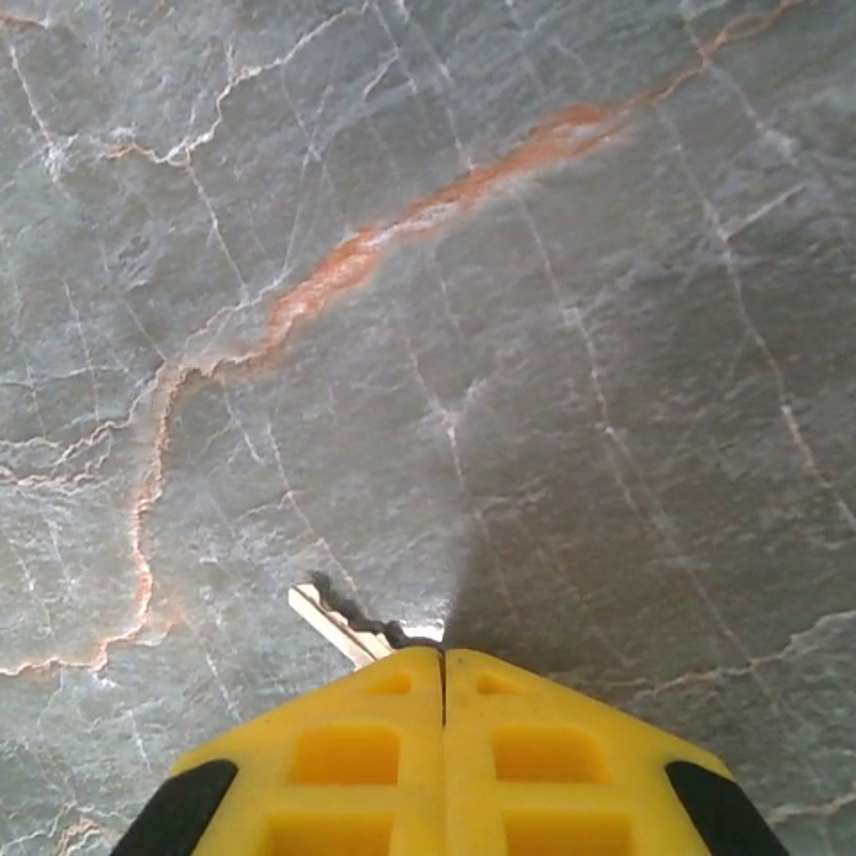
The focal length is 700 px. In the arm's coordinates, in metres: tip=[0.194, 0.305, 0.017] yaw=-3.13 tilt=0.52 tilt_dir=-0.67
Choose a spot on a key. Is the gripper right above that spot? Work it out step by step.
Key: at (332, 621)
Going straight down, the gripper lands at: (461, 673)
Offset right in the image ≈ -0.020 m
Offset up in the image ≈ 0.004 m
Image right, in the arm's axes = (cos(yaw), sin(yaw)) = (cos(-3.13), sin(-3.13)) = (-1.000, -0.012)
Image up, in the arm's axes = (-sin(yaw), cos(yaw)) = (0.012, -1.000)
Move = offset right * image right + offset up * image up = -0.020 * (-1.000, -0.012) + 0.004 * (0.012, -1.000) = (0.020, -0.004) m
New position = tip + move = (0.194, 0.305) + (0.020, -0.004) = (0.214, 0.301) m
Length of the move = sqrt(0.020^2 + (-0.004)^2) = 0.02040 m
Lined up (within 0.02 m)? 0.02040 >= 0.02, so no
